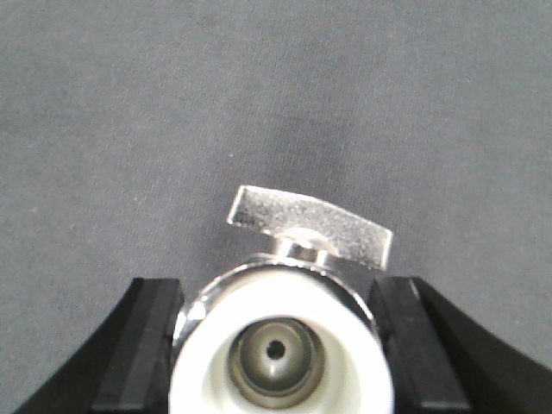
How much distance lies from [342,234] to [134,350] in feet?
0.280

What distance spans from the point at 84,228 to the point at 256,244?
120 millimetres

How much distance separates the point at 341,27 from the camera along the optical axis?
353mm

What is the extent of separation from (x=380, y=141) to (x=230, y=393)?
24.2cm

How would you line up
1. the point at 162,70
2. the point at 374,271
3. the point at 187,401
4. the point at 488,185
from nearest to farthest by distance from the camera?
the point at 187,401 < the point at 374,271 < the point at 488,185 < the point at 162,70

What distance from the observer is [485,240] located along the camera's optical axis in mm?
302

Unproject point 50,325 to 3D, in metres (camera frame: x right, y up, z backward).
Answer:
(-0.146, -0.087, -0.280)

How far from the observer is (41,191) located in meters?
0.307

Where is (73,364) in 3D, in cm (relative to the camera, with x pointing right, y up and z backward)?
(-3.9, -3.3, -8.3)

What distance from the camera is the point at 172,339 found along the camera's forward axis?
0.101 meters

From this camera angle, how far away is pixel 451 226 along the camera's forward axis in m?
0.305

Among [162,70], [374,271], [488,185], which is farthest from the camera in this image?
[162,70]

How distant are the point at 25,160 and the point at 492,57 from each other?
1.209ft

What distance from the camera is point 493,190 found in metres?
0.313

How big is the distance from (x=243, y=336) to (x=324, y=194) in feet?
0.633

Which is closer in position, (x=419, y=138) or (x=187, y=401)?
(x=187, y=401)

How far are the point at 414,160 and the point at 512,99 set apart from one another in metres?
0.096

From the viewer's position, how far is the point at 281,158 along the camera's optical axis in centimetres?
31.9

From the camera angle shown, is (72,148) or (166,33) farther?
(166,33)

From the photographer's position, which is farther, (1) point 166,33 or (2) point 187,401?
(1) point 166,33

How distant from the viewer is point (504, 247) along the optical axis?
301mm

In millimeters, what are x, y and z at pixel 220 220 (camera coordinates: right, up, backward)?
(-39, -20, -304)

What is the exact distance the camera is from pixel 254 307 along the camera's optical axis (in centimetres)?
10.2
